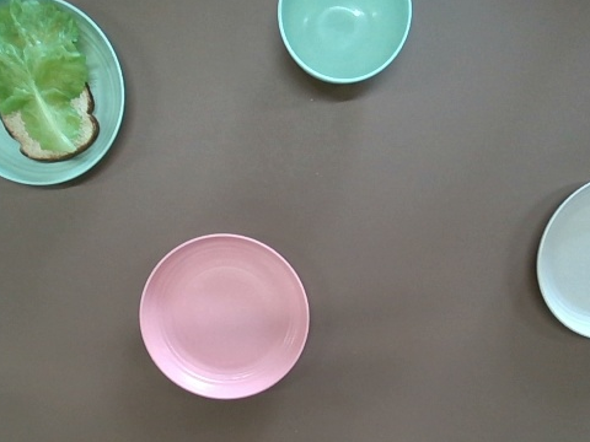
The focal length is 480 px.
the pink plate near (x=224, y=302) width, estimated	19.7 centimetres.
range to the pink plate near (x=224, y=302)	57.8 centimetres.
